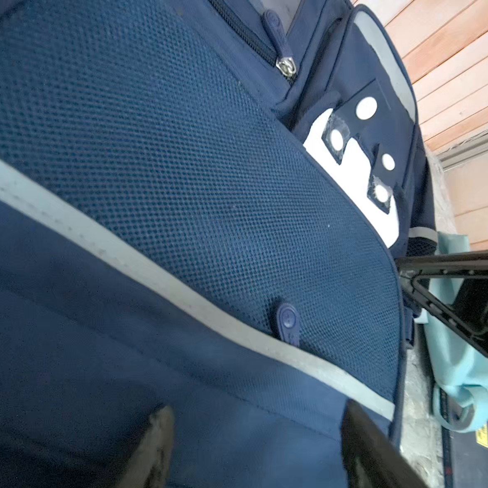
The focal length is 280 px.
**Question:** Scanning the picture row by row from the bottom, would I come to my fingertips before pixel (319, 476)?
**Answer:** No.

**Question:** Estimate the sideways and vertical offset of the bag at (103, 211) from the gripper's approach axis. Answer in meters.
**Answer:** 0.047 metres to the left, then 0.060 metres up.

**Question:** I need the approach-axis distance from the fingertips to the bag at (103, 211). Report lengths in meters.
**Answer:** 0.024 metres.

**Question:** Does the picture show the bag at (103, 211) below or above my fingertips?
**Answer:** Above.

